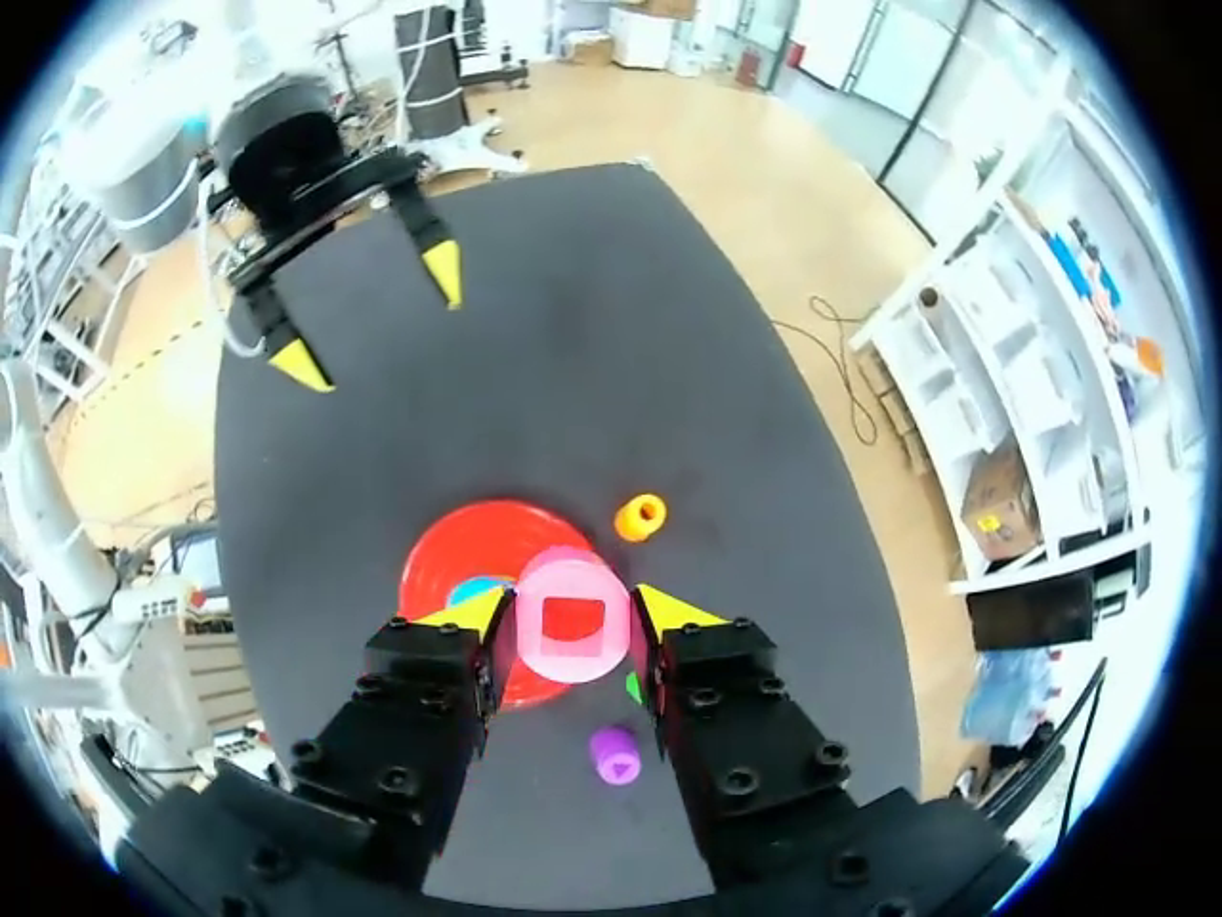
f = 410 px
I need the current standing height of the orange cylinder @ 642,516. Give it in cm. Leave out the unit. 5.3
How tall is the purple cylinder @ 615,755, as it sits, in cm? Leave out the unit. 5.4
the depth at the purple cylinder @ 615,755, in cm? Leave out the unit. 23.0
